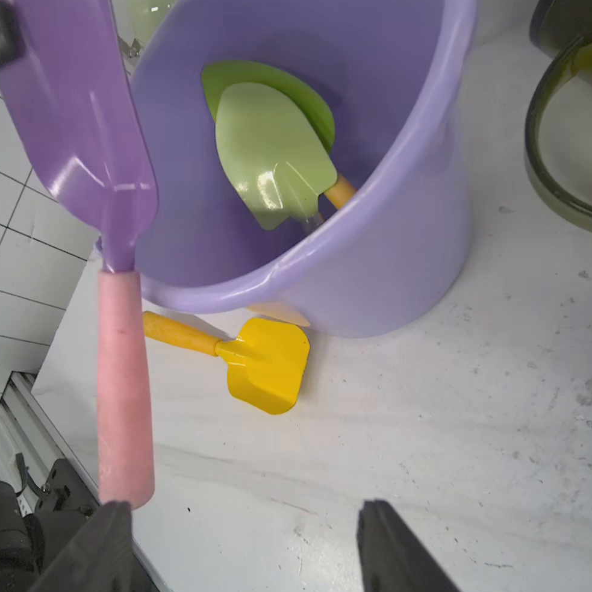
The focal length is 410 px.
<question>in the frame, does the purple scoop at (66, 84) sit left or right of the yellow scoop at (267, 355)?</question>
<answer>left</answer>
<question>In the wrist camera image, does the smooth wooden handle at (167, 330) need to be moved right or left to be at the shiny pale-green metal spade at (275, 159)?</question>
<answer>right</answer>
<question>i need to know: does the purple scoop at (66, 84) go farther from the camera or closer to the camera when it's moved to the shiny pale-green metal spade?</question>
<answer>farther</answer>
<question>Which way does the purple scoop at (66, 84) need to move relative to the camera to reach the smooth wooden handle, farther or closer?</question>
<answer>farther</answer>
<question>Does the shiny pale-green metal spade measure over 3 cm across?</question>
<answer>Yes.</answer>
<question>Against the purple scoop at (66, 84), is the yellow scoop at (267, 355) farther from or nearer to the camera? Reply farther or closer.</question>
<answer>farther</answer>
<question>Toward the shiny pale-green metal spade in the image: is the yellow scoop at (267, 355) moved up or down?</question>
<answer>up</answer>
